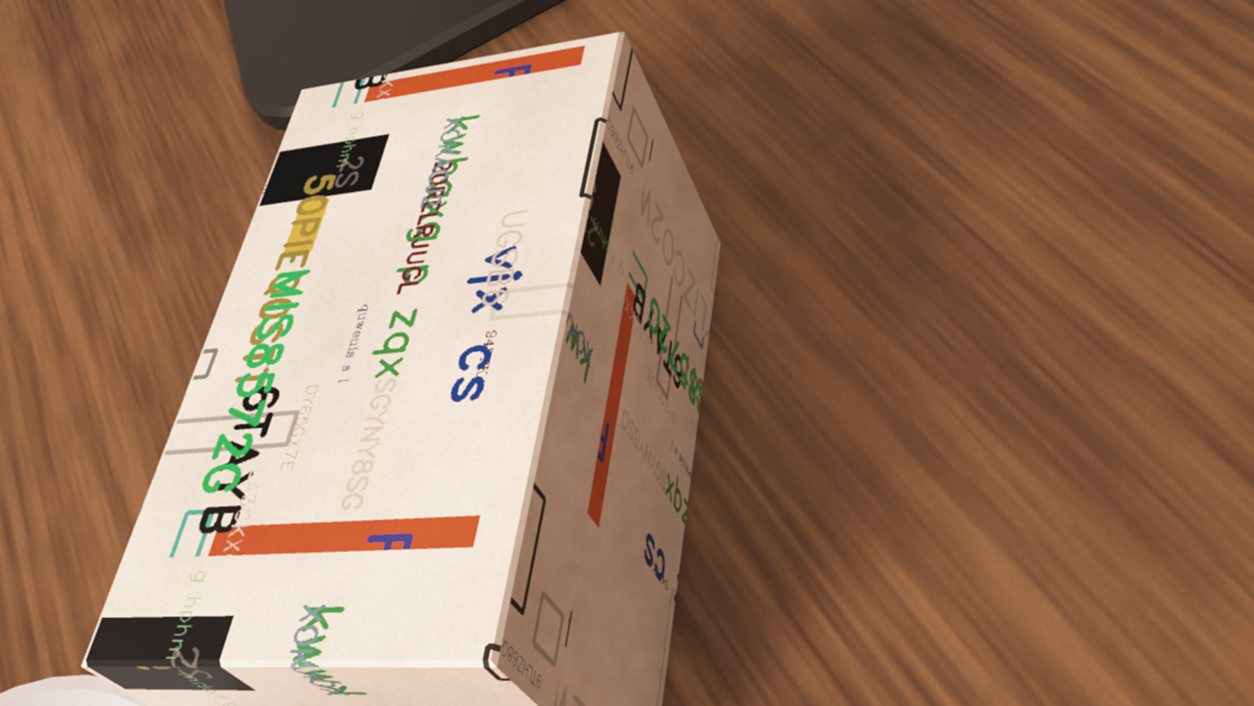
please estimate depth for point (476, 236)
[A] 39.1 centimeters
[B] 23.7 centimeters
B

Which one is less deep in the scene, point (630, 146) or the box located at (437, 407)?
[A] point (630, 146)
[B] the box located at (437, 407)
B

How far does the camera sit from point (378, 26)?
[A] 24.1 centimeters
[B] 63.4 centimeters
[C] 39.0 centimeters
C

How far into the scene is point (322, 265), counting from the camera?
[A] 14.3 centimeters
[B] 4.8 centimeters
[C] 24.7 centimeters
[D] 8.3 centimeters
C

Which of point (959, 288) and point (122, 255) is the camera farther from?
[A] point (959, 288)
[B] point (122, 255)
B

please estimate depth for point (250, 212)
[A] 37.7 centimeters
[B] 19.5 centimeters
A

